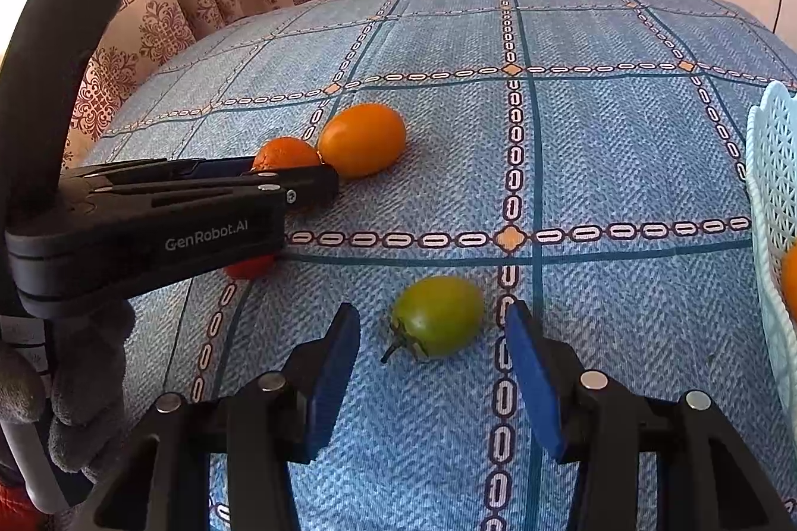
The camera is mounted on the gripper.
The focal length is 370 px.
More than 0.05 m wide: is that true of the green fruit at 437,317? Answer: no
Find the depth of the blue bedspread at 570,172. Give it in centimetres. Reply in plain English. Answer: The distance from the camera to the blue bedspread at 570,172 is 16.1 cm.
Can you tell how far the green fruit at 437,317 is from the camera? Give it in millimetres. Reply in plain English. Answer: The depth of the green fruit at 437,317 is 108 mm.
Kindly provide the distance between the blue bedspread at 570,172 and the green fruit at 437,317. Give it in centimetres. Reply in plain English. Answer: Measured point to point, the blue bedspread at 570,172 and the green fruit at 437,317 are 9.7 cm apart.
